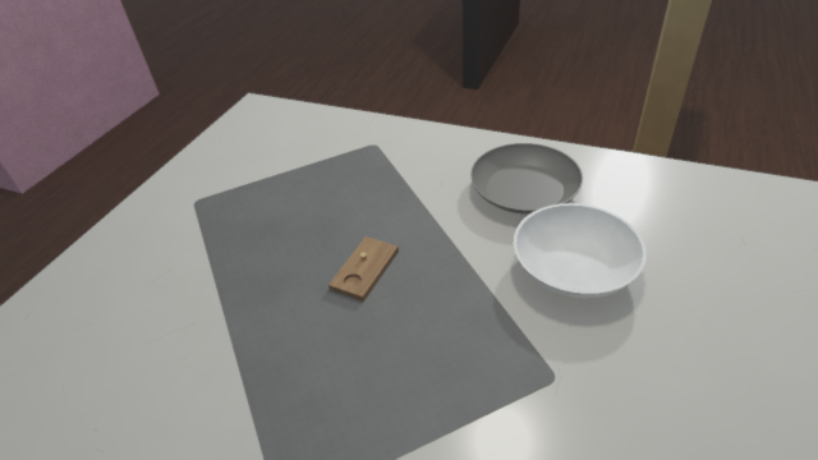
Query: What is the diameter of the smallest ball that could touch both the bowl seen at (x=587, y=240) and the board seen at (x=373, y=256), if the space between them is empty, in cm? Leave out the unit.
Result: 12
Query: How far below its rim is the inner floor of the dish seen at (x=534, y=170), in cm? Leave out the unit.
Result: 2
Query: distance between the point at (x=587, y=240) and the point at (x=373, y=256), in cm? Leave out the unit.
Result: 22
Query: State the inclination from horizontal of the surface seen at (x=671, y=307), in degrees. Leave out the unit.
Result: 0
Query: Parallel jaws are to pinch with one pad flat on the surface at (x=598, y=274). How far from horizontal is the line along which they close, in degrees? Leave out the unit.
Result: 90
